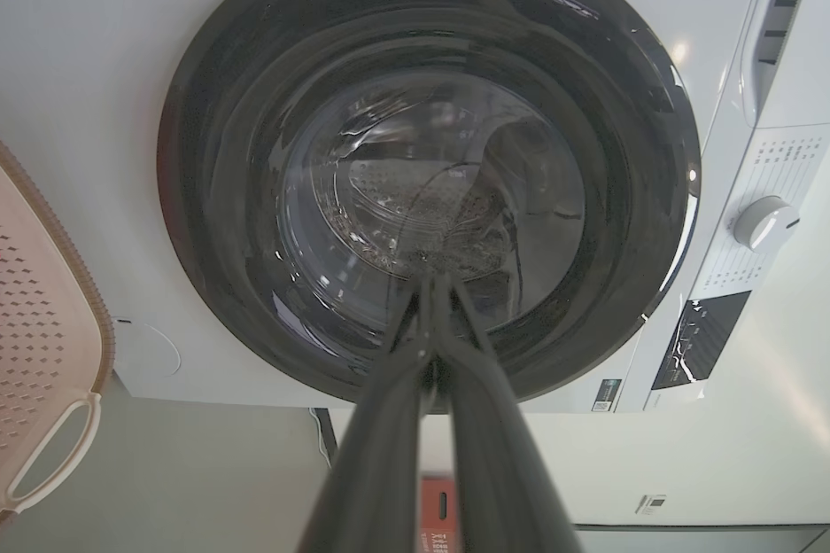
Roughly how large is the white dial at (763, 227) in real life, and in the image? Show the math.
Real size: about 5.7 cm
Opposite edges: (749, 248), (783, 200)
Size in the image = sqrt((783 - 749)^2 + (248 - 200)^2) = 59 px
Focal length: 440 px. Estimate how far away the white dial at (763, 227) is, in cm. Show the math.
Distance = focal length * real size / size in the image = 440 * 5.7 / 59 = 42.5 cm
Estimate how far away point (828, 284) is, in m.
0.59
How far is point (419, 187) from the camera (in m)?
0.47
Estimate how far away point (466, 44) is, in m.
0.35
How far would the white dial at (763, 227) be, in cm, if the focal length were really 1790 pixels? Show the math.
Distance = focal length * real size / size in the image = 1790 * 5.7 / 59 = 172.9 cm
